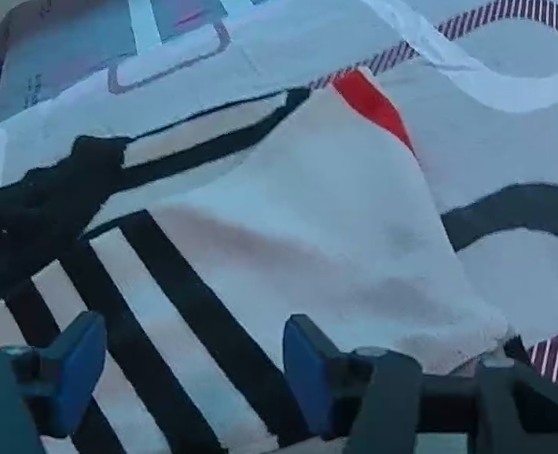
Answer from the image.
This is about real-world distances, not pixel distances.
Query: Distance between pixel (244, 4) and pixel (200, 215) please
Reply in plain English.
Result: The Euclidean distance from pixel (244, 4) to pixel (200, 215) measures 940 millimetres.
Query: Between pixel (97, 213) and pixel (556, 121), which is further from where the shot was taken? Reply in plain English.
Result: Of pixel (556, 121) and pixel (97, 213), the one sitting further away is pixel (97, 213).
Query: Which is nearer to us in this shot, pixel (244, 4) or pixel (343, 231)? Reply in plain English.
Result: Comparing how far pixel (244, 4) and pixel (343, 231) are from the camera, the nearer is pixel (343, 231).
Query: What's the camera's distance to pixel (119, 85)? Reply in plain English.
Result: The camera sees pixel (119, 85) at a depth of 439 millimetres.
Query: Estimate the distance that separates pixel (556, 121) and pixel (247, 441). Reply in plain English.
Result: The 3D distance between pixel (556, 121) and pixel (247, 441) comes to 220 millimetres.
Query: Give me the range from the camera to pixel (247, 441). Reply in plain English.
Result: Pixel (247, 441) is at a depth of 207 millimetres.
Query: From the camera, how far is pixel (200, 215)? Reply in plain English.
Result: Pixel (200, 215) appears at a camera distance of 290 millimetres.
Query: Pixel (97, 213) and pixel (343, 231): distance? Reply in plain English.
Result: The distance from pixel (97, 213) to pixel (343, 231) is 154 millimetres.
